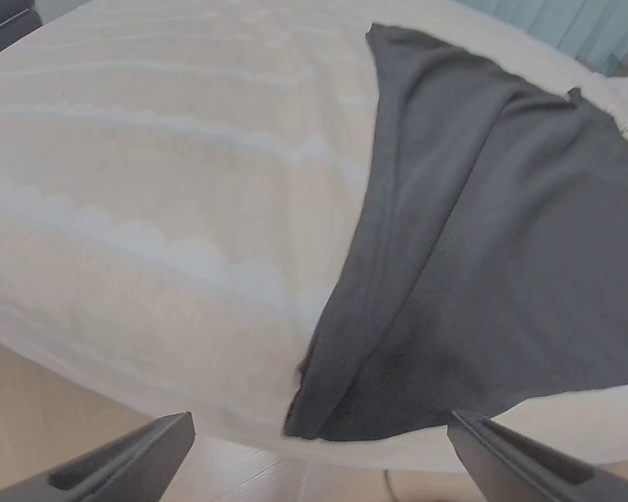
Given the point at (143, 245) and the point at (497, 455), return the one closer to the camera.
Between the point at (143, 245) and the point at (497, 455), the one closer to the camera is the point at (497, 455).
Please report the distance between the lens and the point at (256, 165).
The distance from the camera to the point at (256, 165) comes out to 14.0 cm.
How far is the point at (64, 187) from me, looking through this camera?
Judging by eye, the point at (64, 187) is 11.9 cm from the camera.
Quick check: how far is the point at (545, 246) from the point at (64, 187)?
Measured point to point, the point at (545, 246) and the point at (64, 187) are 27.0 cm apart.
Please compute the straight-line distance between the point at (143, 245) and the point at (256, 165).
The distance separating the point at (143, 245) and the point at (256, 165) is roughly 6.6 cm.
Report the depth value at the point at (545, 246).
The distance from the camera to the point at (545, 246) comes out to 13.8 cm.
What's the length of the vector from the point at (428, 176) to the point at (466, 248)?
From the point at (428, 176) to the point at (466, 248) it is 4.2 cm.
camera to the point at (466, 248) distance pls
The point at (466, 248) appears at a camera distance of 12.4 cm.
